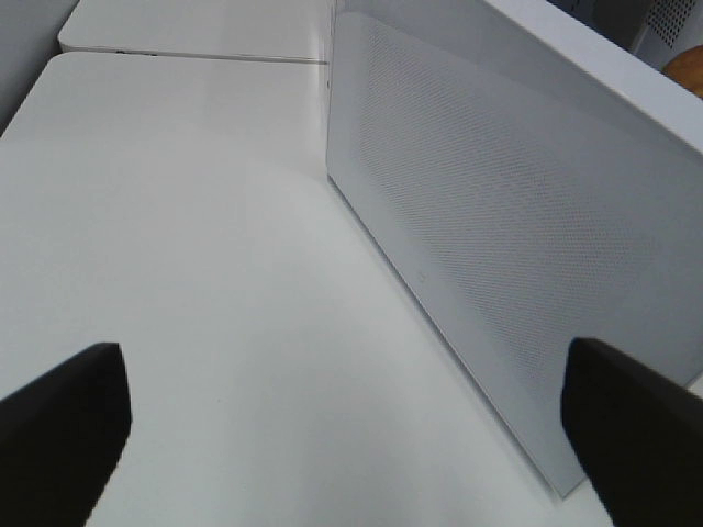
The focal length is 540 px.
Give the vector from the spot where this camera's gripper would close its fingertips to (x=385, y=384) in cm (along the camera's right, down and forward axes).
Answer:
(2.6, 7.5, 27.9)

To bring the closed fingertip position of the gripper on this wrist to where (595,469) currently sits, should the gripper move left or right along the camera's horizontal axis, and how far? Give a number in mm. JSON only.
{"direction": "right", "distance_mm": 49}

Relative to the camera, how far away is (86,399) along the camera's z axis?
102 millimetres

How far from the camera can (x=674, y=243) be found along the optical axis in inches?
8.84

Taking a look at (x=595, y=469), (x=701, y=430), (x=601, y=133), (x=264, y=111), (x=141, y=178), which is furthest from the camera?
(x=264, y=111)

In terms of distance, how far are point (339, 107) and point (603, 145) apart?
0.273 meters

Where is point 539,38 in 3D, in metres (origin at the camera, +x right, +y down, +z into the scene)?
(0.089, -0.094, 0.255)

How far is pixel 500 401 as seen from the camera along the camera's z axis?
386 millimetres

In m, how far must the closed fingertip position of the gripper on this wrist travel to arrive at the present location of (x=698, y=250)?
0.170

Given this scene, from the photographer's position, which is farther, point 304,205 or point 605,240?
point 304,205

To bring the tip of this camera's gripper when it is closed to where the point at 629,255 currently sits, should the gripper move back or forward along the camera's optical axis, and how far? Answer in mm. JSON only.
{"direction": "forward", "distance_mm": 126}

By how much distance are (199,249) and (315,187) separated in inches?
5.19

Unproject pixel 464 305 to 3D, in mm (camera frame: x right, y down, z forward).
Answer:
(83, 48, 390)

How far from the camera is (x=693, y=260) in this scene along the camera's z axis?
219 mm

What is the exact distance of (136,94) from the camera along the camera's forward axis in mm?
632

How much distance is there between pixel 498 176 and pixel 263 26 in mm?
548

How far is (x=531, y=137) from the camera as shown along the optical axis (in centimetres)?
28.0

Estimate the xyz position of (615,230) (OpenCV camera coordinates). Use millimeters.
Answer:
(122, -4, 250)

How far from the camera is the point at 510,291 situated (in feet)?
1.097

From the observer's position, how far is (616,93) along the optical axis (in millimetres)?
227

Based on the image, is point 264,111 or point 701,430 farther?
point 264,111

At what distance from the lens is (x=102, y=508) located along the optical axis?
33.5 cm

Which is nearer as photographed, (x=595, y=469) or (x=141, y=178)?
(x=595, y=469)

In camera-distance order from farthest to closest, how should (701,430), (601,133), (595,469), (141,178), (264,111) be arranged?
(264,111)
(141,178)
(601,133)
(595,469)
(701,430)

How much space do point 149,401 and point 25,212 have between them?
23.8 centimetres

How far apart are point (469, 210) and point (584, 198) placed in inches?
3.68

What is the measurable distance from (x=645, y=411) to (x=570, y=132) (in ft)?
0.619
